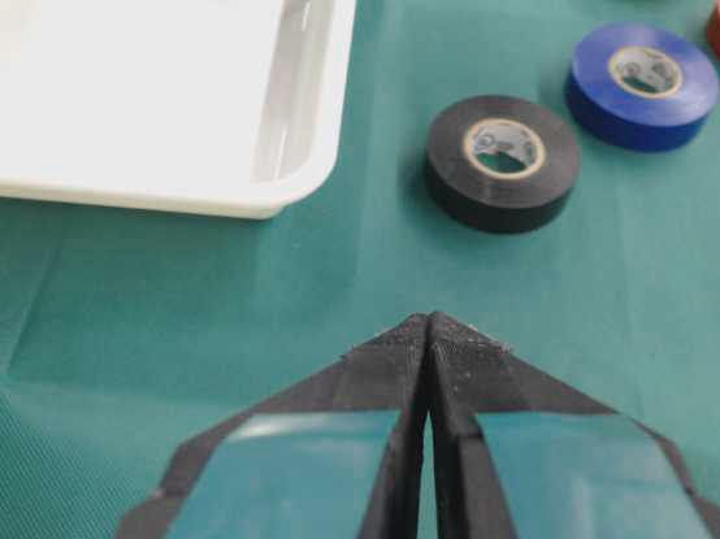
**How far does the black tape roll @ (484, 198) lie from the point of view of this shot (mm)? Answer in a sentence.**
The depth of the black tape roll @ (484, 198) is 351 mm.

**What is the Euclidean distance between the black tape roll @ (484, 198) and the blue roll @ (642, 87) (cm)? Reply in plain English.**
Straight-line distance, the black tape roll @ (484, 198) to the blue roll @ (642, 87): 12.4 cm.

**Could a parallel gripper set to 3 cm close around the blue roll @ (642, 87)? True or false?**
false

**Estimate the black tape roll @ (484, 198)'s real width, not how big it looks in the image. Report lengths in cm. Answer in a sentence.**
To fit around the black tape roll @ (484, 198), the fingers should spread 6.9 cm.

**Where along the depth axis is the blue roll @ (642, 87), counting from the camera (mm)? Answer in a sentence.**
The estimated depth of the blue roll @ (642, 87) from the camera is 414 mm.

